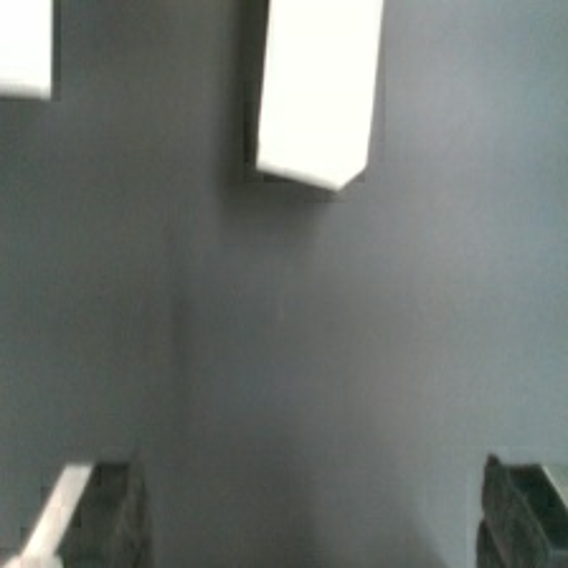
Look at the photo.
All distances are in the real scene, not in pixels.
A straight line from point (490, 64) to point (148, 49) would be 12.4 centimetres long.
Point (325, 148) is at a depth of 11.3 centimetres.
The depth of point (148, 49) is 13.6 centimetres.
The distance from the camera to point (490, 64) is 15.0 centimetres.
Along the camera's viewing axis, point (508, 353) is 15.3 centimetres out.
